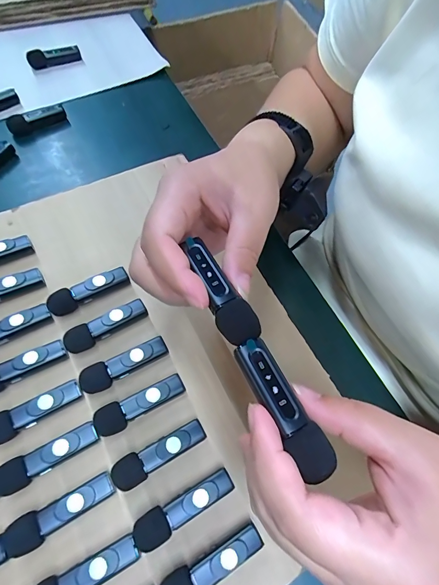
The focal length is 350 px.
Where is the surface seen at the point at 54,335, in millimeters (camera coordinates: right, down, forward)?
(-130, 34, 276)

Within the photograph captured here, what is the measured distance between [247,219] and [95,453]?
0.601 ft

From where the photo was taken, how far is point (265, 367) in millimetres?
162

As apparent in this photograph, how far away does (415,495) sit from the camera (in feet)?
0.430

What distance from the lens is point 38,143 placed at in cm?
39.7

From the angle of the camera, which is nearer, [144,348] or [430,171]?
[430,171]

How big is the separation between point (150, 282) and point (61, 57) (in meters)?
0.421

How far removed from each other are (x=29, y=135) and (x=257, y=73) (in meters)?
0.564

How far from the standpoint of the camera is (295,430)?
0.148 metres

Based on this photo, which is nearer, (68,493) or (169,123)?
(68,493)

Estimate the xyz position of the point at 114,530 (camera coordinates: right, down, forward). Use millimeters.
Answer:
(-66, 150, 221)

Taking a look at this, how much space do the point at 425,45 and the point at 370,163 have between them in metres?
0.067

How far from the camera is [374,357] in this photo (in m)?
0.323

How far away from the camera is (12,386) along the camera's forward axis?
0.250 m

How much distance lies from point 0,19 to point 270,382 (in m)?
0.603

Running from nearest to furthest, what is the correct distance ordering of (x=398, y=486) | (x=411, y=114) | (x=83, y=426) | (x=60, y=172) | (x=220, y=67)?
(x=398, y=486)
(x=411, y=114)
(x=83, y=426)
(x=60, y=172)
(x=220, y=67)

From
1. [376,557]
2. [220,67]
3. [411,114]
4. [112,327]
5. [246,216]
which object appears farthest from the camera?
[220,67]

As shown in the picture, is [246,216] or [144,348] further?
[144,348]

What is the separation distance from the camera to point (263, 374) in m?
0.160

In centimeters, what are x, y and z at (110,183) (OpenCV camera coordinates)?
(-10.7, -10.7, 34.3)

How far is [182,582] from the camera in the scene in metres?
0.202

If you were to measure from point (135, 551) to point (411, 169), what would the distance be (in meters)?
0.283

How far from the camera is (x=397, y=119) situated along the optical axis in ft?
0.718
